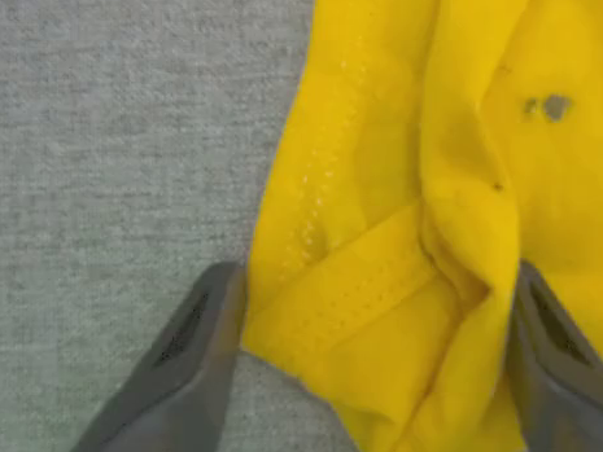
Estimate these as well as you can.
Give the depth of the spot at pixel (546, 178) relative to the camera. Answer in m. Around 0.097 meters
Give the depth of the spot at pixel (481, 187) relative to the camera. Answer in m. Around 0.095 meters
Give the depth of the spot at pixel (493, 404) relative to the camera. Answer in m. Around 0.093 meters
